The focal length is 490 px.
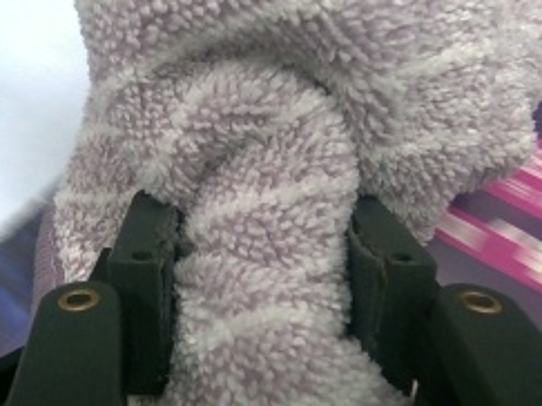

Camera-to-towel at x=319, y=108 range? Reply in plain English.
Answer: Relative to the camera, the towel at x=319, y=108 sits at a depth of 8.4 centimeters.
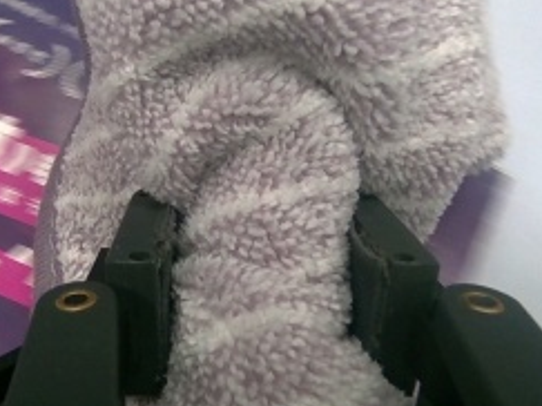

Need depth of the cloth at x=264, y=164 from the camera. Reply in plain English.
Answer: The estimated depth of the cloth at x=264, y=164 from the camera is 8.3 centimeters.
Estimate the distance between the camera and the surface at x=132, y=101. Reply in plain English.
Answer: Seen from the camera, the surface at x=132, y=101 lies at a depth of 8.4 centimeters.
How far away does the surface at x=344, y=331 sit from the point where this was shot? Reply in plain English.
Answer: The distance from the camera to the surface at x=344, y=331 is 8.1 centimeters.
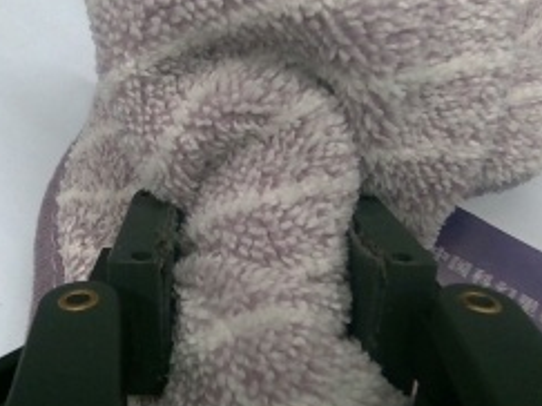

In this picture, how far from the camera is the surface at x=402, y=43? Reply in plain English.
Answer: The z-distance from the camera to the surface at x=402, y=43 is 8.0 centimeters.
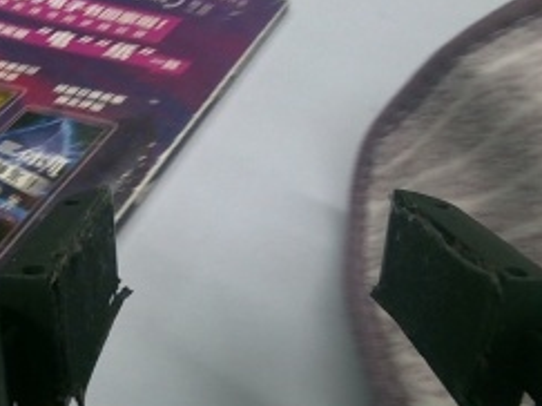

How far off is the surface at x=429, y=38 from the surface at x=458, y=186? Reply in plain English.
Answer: Between the surface at x=458, y=186 and the surface at x=429, y=38, the distance is 10.6 centimeters.
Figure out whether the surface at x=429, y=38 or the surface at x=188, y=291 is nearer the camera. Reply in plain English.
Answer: The nearer to the camera, of the surface at x=188, y=291 and the surface at x=429, y=38, is the surface at x=188, y=291.
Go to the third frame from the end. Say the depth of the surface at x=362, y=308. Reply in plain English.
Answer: The distance from the camera to the surface at x=362, y=308 is 8.0 centimeters.
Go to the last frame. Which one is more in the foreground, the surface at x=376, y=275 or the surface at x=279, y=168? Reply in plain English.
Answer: The nearer to the camera, of the surface at x=376, y=275 and the surface at x=279, y=168, is the surface at x=376, y=275.
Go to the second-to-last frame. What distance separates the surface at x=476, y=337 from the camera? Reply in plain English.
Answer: The camera sees the surface at x=476, y=337 at a depth of 6.6 centimeters.
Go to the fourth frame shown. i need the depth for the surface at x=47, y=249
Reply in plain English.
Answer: Relative to the camera, the surface at x=47, y=249 sits at a depth of 7.3 centimeters.
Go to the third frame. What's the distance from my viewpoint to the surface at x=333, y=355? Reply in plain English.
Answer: Measured from the camera, the surface at x=333, y=355 is 7.6 centimeters away.
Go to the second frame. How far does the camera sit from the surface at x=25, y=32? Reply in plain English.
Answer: Relative to the camera, the surface at x=25, y=32 sits at a depth of 13.9 centimeters.
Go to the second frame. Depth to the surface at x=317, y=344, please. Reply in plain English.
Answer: The camera is separated from the surface at x=317, y=344 by 7.5 centimeters.
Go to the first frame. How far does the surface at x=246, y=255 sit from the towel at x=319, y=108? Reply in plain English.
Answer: The estimated distance from the surface at x=246, y=255 to the towel at x=319, y=108 is 2.8 centimeters.
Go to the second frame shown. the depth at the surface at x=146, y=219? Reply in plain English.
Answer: The z-distance from the camera to the surface at x=146, y=219 is 8.2 centimeters.
